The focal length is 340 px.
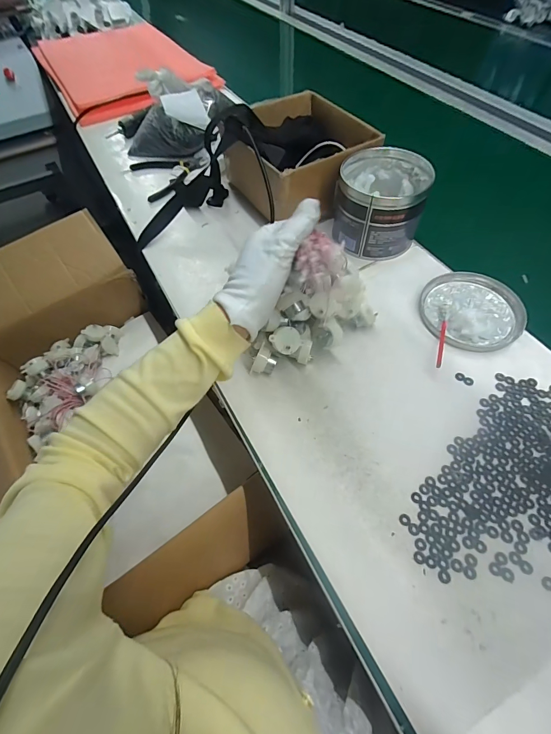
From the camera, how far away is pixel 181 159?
0.664 meters

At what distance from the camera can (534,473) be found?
1.132ft

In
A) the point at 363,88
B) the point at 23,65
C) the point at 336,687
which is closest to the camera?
the point at 336,687

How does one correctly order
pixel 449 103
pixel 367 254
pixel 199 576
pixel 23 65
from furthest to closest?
pixel 23 65
pixel 449 103
pixel 367 254
pixel 199 576

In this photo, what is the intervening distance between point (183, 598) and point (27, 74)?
1.503 metres

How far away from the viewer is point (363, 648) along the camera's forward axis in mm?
280

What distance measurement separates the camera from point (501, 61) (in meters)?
1.924

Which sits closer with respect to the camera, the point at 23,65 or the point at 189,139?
the point at 189,139

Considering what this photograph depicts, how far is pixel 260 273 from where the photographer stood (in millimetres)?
304

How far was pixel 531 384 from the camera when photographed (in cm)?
39.7

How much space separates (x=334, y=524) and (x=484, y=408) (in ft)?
0.714

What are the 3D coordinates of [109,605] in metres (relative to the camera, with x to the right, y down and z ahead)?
(-0.186, 0.268, 0.379)

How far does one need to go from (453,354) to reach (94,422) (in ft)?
1.340

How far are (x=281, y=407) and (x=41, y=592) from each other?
267 millimetres

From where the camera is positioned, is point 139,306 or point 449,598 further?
point 139,306

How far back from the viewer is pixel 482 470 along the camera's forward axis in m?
0.349

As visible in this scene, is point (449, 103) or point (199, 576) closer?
point (199, 576)

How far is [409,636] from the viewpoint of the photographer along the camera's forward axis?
28.2cm

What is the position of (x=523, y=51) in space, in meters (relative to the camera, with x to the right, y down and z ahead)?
(1.351, -1.719, 1.838)

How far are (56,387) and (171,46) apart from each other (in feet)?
3.500

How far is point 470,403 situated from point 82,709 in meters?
0.409

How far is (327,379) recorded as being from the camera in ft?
1.357

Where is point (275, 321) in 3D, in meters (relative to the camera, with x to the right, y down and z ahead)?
(0.000, -0.053, 0.391)
